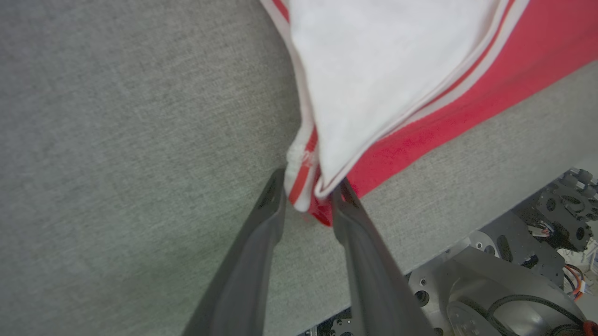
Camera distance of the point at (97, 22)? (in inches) Approx. 3.3 inches
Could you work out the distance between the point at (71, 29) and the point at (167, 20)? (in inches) Approx. 1.4 inches
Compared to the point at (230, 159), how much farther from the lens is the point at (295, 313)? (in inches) Approx. 0.9 inches
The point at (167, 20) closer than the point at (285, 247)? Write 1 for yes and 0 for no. 1
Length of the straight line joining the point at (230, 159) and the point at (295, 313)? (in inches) Approx. 3.6 inches
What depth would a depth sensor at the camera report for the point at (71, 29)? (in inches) Approx. 3.2 inches
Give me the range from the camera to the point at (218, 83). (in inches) Approx. 3.7 inches
